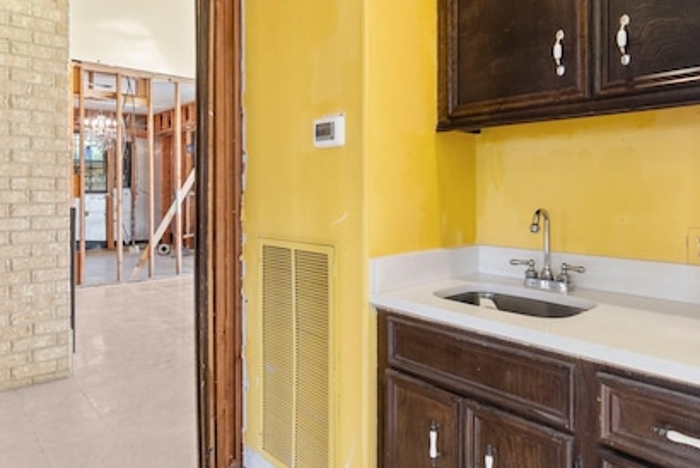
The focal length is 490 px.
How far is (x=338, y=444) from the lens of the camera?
183 centimetres

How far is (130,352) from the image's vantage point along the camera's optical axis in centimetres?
396

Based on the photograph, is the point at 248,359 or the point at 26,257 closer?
the point at 248,359

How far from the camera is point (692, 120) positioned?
5.26 feet

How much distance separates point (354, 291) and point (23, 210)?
104 inches

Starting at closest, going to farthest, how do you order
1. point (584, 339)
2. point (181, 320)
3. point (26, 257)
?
1. point (584, 339)
2. point (26, 257)
3. point (181, 320)

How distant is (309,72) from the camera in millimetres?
1849

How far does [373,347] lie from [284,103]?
40.1 inches

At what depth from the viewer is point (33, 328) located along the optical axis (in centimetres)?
326

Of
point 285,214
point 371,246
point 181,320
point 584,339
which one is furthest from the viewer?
point 181,320

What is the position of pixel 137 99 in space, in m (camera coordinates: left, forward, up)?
(3.21, 7.12, 2.02)

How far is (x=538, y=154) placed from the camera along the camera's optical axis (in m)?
1.99

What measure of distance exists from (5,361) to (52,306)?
0.42 meters

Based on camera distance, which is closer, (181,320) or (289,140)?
(289,140)

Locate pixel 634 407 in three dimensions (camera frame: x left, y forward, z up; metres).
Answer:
(-0.63, 1.17, -0.38)

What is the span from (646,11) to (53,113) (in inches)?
134

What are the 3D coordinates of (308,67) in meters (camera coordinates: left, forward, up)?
(0.16, 1.86, 0.64)

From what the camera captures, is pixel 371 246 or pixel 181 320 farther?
pixel 181 320

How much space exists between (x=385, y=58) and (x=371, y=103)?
0.58 feet

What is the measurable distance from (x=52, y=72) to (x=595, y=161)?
10.9 feet

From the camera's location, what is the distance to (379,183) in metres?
1.70

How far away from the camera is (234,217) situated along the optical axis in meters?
2.22

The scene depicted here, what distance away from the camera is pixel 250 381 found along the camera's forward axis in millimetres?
2267
